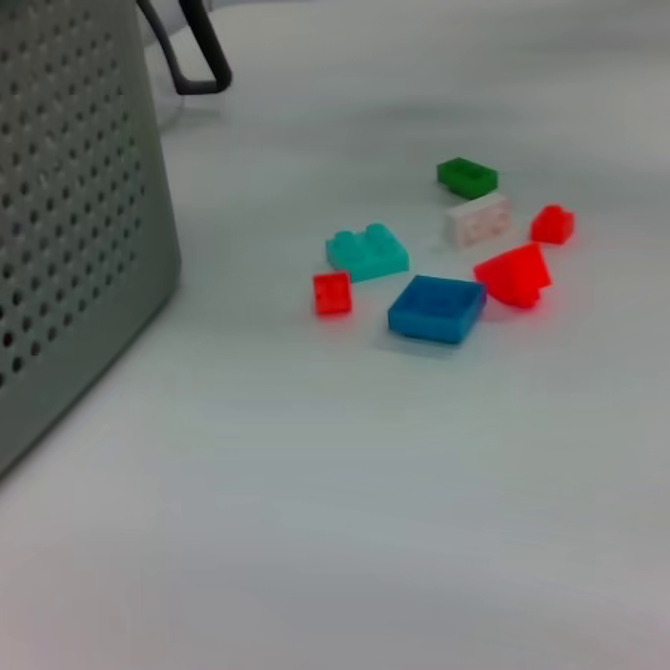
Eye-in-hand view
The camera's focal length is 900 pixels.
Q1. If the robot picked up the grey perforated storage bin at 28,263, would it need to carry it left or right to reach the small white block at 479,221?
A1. right

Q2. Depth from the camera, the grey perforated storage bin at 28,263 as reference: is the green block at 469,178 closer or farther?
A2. farther

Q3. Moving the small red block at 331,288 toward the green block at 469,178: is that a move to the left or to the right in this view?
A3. right

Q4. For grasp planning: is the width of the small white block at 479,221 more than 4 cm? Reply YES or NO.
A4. NO.

